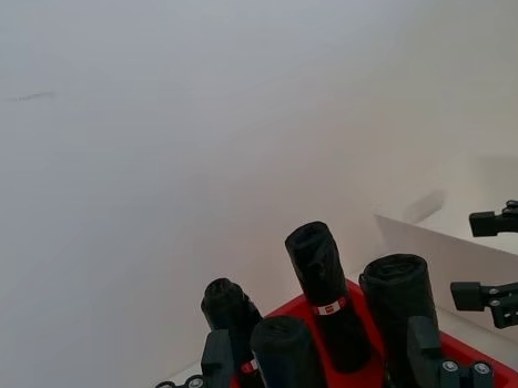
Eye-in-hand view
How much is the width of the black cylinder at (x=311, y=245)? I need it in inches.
About 1.5 inches
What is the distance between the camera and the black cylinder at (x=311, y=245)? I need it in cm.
About 39.3 centimetres
